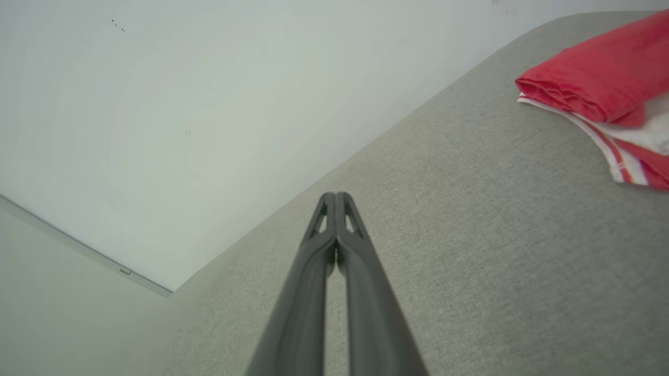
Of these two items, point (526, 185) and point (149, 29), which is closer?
point (526, 185)

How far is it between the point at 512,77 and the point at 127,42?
755 millimetres

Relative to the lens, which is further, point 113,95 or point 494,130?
point 113,95

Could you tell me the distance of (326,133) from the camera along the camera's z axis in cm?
66.2

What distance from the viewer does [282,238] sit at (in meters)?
0.422

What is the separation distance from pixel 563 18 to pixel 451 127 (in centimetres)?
26.6

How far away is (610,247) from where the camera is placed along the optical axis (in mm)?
142

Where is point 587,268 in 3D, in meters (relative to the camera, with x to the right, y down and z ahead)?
(0.149, 0.049, 0.143)

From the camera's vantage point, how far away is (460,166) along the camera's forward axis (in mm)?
261

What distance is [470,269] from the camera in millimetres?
186

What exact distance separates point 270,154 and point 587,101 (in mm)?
627

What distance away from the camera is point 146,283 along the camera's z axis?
0.995 metres

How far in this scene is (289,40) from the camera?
55.3 centimetres

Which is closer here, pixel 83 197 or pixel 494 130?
pixel 494 130

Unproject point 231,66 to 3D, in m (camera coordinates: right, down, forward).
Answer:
(-0.231, -0.271, 0.582)

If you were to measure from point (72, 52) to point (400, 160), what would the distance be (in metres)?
0.790

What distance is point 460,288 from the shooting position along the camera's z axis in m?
0.182
